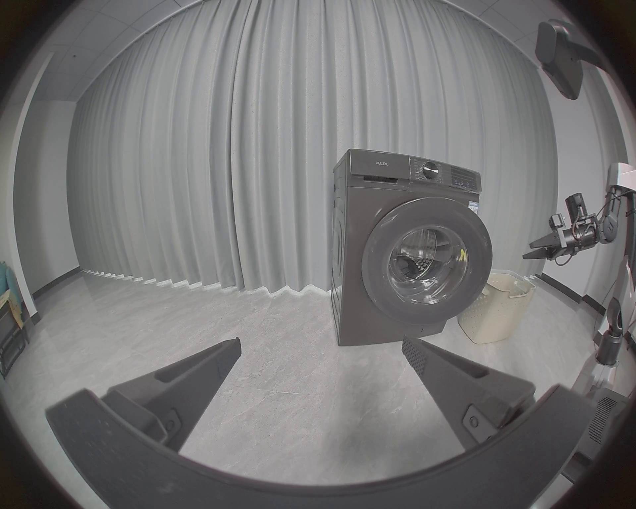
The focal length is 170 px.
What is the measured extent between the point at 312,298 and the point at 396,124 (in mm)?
1293

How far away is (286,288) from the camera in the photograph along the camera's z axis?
1300 millimetres

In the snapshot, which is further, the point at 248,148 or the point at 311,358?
the point at 248,148

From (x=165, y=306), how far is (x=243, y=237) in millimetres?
808

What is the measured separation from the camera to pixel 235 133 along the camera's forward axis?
2.886ft

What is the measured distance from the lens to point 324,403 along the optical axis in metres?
0.510

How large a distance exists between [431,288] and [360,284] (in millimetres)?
348

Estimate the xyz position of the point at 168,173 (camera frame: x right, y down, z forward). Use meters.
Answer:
(-1.109, -0.603, 0.965)

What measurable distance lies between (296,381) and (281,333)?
0.304m

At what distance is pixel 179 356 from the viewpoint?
2.096ft

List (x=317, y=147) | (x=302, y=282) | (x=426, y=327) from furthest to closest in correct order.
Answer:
(x=302, y=282)
(x=317, y=147)
(x=426, y=327)

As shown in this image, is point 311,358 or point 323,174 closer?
point 311,358

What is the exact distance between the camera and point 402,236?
562mm

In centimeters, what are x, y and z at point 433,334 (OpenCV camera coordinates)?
(63.1, 43.6, 77.2)

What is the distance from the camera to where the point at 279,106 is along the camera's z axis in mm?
860

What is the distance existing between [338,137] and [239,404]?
1439 millimetres

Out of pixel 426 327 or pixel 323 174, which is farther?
pixel 323 174

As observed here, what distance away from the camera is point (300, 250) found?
117.7cm

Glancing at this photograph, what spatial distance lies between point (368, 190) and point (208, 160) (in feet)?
3.421

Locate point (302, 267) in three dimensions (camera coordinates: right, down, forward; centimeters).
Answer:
(-10.1, 9.2, 122.4)

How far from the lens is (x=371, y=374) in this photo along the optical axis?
621 millimetres

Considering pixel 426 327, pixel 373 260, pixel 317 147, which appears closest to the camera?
pixel 373 260

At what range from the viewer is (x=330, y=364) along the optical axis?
2.249 feet
